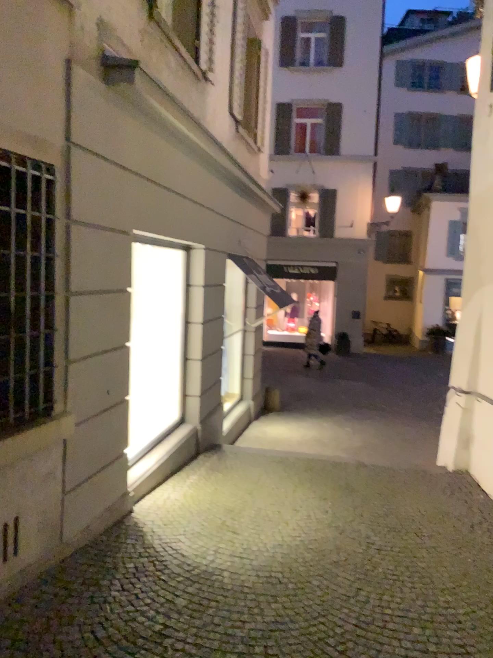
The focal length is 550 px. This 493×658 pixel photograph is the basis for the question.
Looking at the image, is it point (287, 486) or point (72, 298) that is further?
point (287, 486)

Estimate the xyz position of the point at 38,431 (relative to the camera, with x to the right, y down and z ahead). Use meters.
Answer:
(-1.09, 0.58, 2.88)

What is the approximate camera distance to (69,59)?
296cm

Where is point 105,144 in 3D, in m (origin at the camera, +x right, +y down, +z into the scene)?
(-0.86, -1.09, 3.36)

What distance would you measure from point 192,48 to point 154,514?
3.94m

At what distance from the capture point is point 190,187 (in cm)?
494

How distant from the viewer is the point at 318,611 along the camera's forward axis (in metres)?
2.98

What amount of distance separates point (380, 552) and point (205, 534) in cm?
122

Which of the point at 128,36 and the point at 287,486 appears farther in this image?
the point at 287,486

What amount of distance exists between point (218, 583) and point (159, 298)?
2339 mm

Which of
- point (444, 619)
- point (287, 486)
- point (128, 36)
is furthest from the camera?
point (287, 486)

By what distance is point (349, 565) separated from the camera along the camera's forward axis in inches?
140

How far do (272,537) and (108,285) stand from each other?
2.11 metres

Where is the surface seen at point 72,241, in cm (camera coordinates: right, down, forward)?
(-97, -45, 307)

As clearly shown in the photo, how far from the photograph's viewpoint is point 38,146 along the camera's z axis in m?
2.76

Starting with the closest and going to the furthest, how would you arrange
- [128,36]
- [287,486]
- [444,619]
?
[444,619] < [128,36] < [287,486]

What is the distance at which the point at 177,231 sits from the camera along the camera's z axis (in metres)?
4.72

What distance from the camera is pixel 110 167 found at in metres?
3.45

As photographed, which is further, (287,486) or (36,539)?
(287,486)

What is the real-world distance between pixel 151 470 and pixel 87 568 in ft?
5.09

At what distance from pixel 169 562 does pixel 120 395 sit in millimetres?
1142

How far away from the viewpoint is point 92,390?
11.3 feet

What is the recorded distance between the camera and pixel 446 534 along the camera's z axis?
4.14 m
